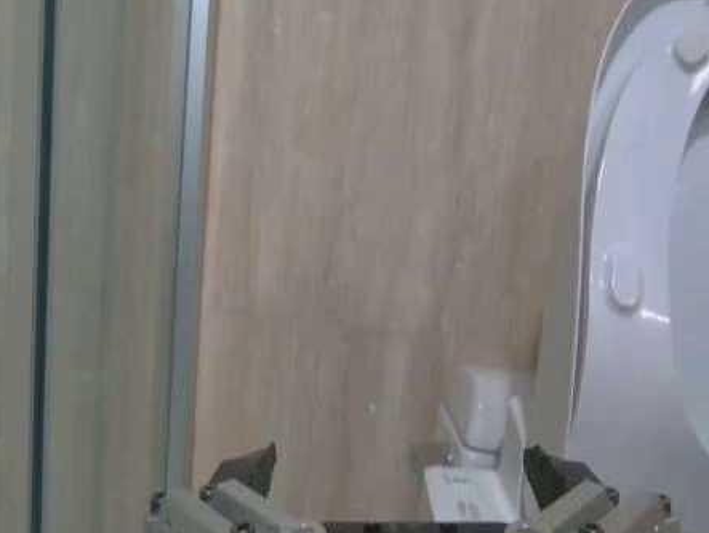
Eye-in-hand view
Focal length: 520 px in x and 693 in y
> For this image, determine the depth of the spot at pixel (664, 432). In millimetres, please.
The depth is 455mm.
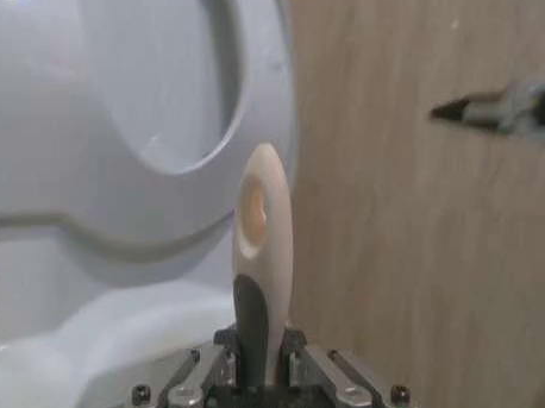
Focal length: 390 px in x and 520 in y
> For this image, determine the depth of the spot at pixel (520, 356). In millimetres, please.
The depth is 635mm.
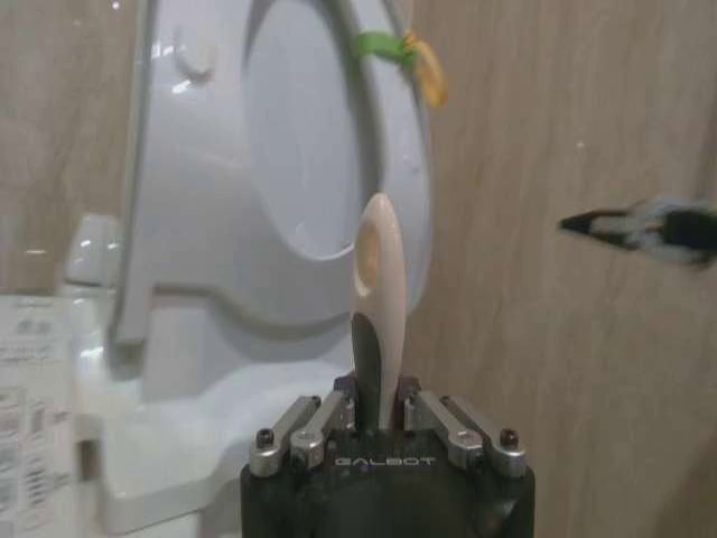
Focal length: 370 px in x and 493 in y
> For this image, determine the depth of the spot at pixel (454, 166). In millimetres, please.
The depth is 853mm.
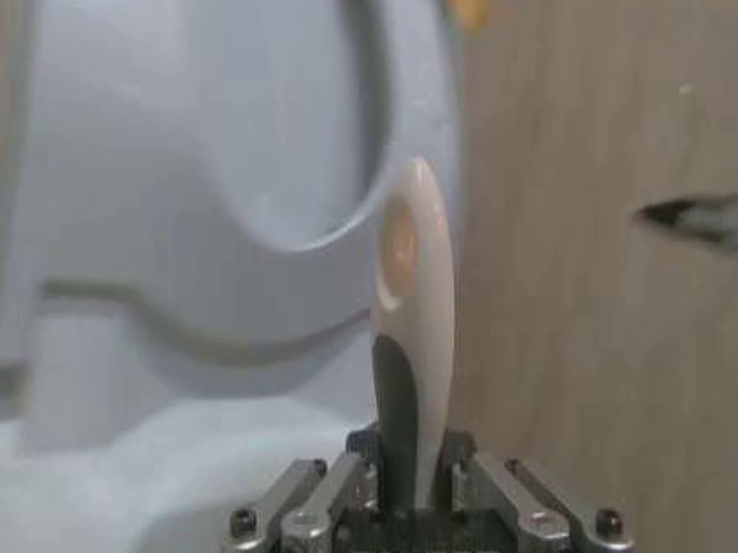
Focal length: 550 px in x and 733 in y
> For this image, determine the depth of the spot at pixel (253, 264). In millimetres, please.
The depth is 419mm.
